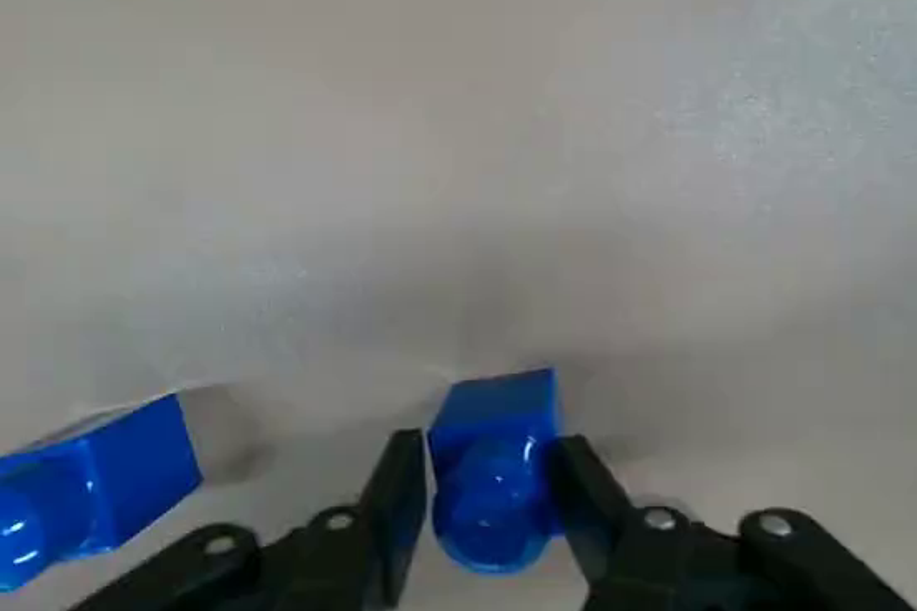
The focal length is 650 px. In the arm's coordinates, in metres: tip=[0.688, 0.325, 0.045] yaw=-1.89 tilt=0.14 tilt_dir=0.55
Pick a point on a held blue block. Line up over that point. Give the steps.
Held blue block: at (495, 412)
Going straight down, the gripper lands at: (498, 455)
Offset right in the image ≈ -0.001 m
Offset up in the image ≈ 0.009 m
Image right, in the arm's axes = (cos(yaw), sin(yaw)) = (cos(-1.89), sin(-1.89)) = (-0.314, -0.949)
Image up, in the arm's axes = (-sin(yaw), cos(yaw)) = (0.949, -0.314)
Move = offset right × image right + offset up × image up = -0.001 × (-0.314, -0.949) + 0.009 × (0.949, -0.314) = (0.009, -0.002) m
Goal = tip + move = (0.688, 0.325) + (0.009, -0.002) = (0.697, 0.323) m
Distance to move = √(0.009² + (-0.002)²) = 0.009 m
Lined up before the move (within 0.02 m)? 0.009 < 0.02, so yes
